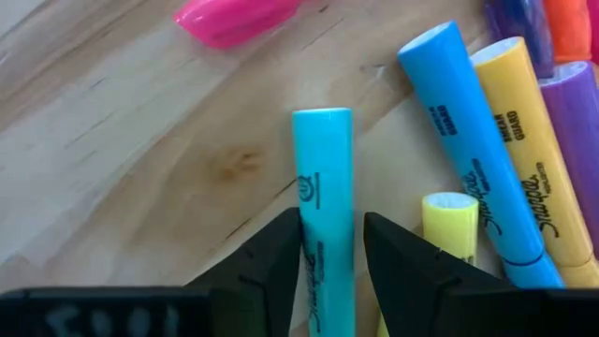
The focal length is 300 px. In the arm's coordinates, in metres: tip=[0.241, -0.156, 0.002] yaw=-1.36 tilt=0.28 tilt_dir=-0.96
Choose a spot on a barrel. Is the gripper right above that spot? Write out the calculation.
Barrel: at (327, 248)
Where the gripper would land: (330, 223)
Offset right in the picture ≈ -0.006 m
Offset up in the picture ≈ -0.002 m
Picture right, in the arm's axes = (cos(yaw), sin(yaw)) = (cos(-1.36), sin(-1.36)) = (0.209, -0.978)
Picture up, in the arm's axes = (-sin(yaw), cos(yaw)) = (0.978, 0.209)
Move = offset right · picture right + offset up · picture up = -0.006 · (0.209, -0.978) + (-0.002) · (0.978, 0.209) = (-0.003, 0.005) m
Goal = tip + move = (0.241, -0.156) + (-0.003, 0.005) = (0.238, -0.151) m
Length of the move = √((-0.003)² + 0.005²) = 0.006 m
Lined up (within 0.02 m)? 0.006 < 0.02, so yes
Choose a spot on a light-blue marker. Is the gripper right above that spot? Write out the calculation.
Light-blue marker: at (322, 187)
Where the gripper would land: (330, 223)
Offset right in the picture ≈ -0.008 m
Offset up in the picture ≈ 0.018 m
Picture right, in the arm's axes = (cos(yaw), sin(yaw)) = (cos(-1.36), sin(-1.36)) = (0.209, -0.978)
Picture up, in the arm's axes = (-sin(yaw), cos(yaw)) = (0.978, 0.209)
Move = offset right · picture right + offset up · picture up = -0.008 · (0.209, -0.978) + 0.018 · (0.978, 0.209) = (0.016, 0.012) m
Goal = tip + move = (0.241, -0.156) + (0.016, 0.012) = (0.257, -0.144) m
Length of the move = √(0.016² + 0.012²) = 0.02000 m
Lined up (within 0.02 m)? 0.02000 ≥ 0.02, so no
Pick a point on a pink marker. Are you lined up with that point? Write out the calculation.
Pink marker: at (234, 19)
Where the gripper would land: (330, 223)
Offset right in the picture ≈ -0.031 m
Offset up in the picture ≈ 0.065 m
Picture right, in the arm's axes = (cos(yaw), sin(yaw)) = (cos(-1.36), sin(-1.36)) = (0.209, -0.978)
Picture up, in the arm's axes = (-sin(yaw), cos(yaw)) = (0.978, 0.209)
Move = offset right · picture right + offset up · picture up = -0.031 · (0.209, -0.978) + 0.065 · (0.978, 0.209) = (0.057, 0.044) m
Goal = tip + move = (0.241, -0.156) + (0.057, 0.044) = (0.298, -0.112) m
Length of the move = √(0.057² + 0.044²) = 0.072 m
Lined up (within 0.02 m)? 0.072 ≥ 0.02, so no
